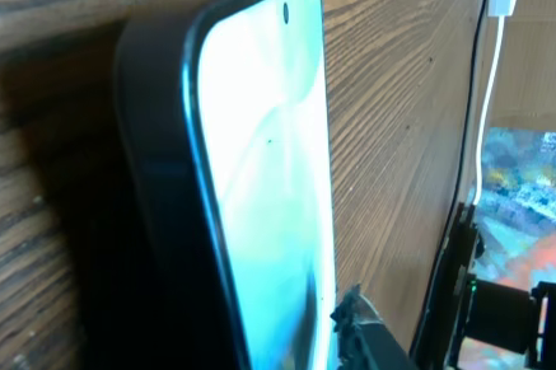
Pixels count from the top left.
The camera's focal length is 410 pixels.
Estimate the camera's range to the phone. In centimeters, please. No need to be exact. Answer in JSON.
Answer:
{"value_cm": 5}
For the tool to point directly at the phone, does it move up or down in the camera picture? Answer in JSON.
Answer:
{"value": "up"}
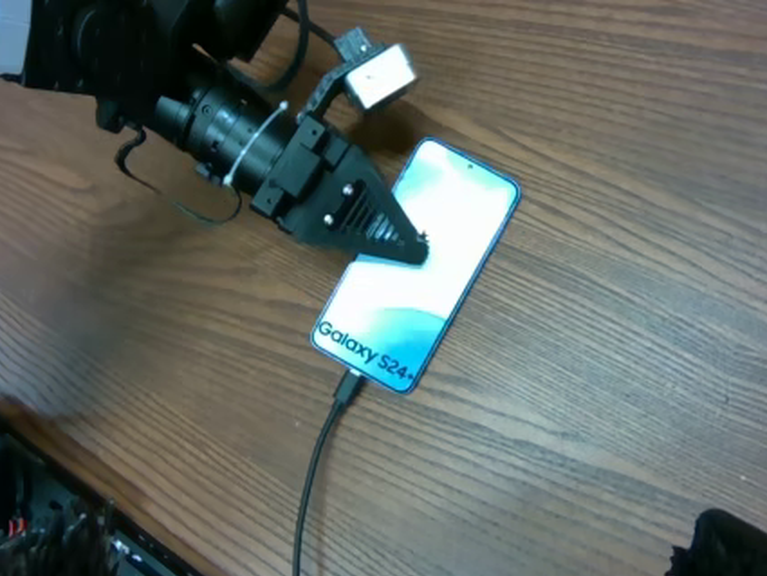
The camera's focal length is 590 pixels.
Estimate the camera's range to the phone. In centimeters, please. No need to be exact. Answer in JSON.
Answer:
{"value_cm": 39}
